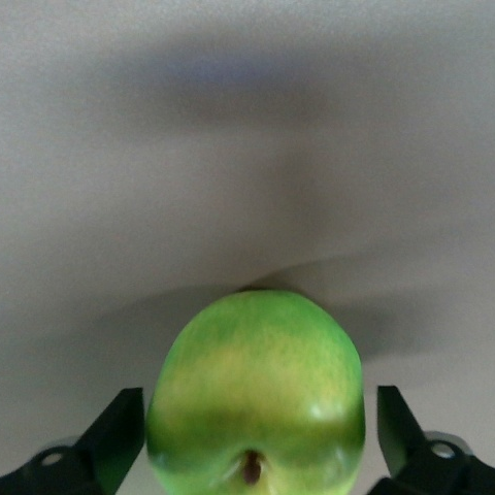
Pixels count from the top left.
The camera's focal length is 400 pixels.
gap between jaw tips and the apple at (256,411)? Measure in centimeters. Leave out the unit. 4.8
